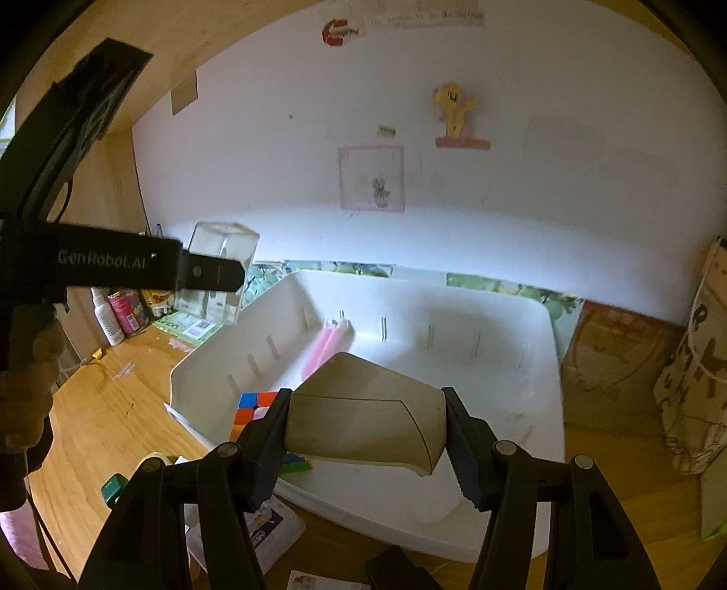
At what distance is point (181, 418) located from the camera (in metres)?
0.17

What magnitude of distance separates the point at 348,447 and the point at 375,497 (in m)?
0.14

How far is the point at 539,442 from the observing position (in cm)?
16.0

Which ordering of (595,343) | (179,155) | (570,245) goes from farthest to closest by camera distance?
(179,155) → (595,343) → (570,245)

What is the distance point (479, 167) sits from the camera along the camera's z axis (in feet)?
0.70

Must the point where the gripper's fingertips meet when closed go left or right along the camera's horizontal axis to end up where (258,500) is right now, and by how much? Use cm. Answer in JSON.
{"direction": "left", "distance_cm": 3.3}

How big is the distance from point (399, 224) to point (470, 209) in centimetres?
7.6

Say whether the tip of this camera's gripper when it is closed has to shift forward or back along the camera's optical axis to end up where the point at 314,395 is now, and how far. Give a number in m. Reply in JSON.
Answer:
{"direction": "back", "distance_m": 0.025}

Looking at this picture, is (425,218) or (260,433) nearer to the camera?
(260,433)

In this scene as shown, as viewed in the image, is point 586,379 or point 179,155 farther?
point 179,155

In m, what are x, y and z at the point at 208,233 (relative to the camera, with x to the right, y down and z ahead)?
(-0.099, -0.054, 0.149)

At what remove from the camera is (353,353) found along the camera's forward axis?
345 mm

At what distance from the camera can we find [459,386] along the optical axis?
284 mm

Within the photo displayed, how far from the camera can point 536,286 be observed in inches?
9.73

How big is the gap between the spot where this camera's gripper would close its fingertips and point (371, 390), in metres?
0.03

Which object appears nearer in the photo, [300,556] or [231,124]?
[300,556]

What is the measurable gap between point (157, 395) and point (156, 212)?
15.41 inches

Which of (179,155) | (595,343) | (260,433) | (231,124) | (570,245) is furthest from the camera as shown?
(179,155)

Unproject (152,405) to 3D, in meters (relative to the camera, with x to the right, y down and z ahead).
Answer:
(-0.292, 0.115, 0.285)

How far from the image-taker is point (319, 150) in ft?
0.86

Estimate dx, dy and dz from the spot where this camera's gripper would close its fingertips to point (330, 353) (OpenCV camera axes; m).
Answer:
(-0.045, 0.003, 0.197)

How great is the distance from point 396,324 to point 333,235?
0.428 feet

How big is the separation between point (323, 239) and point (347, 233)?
0.03m

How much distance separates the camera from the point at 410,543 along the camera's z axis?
12.4cm

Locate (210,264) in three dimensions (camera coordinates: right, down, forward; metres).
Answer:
(-0.078, -0.028, 0.122)

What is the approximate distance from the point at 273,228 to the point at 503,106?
1.003 ft

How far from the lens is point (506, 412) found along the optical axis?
0.807 ft
